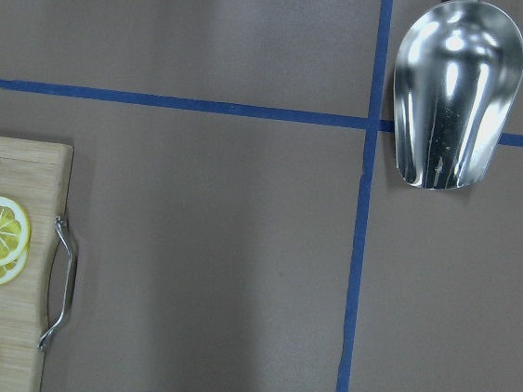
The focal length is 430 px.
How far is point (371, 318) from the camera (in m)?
0.36
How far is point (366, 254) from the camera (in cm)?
36.7
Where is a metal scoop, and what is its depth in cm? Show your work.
Location: (456, 96)
Endpoints: (399, 46), (517, 93)
Apparent size = √((517 − 399)² + (93 − 46)²) = 127 px
Physical size ≈ 9.6 cm
Depth = focal length × physical size ÷ apparent size = 430 × 9.6 ÷ 127 = 32.5 cm
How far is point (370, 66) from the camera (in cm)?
37.4
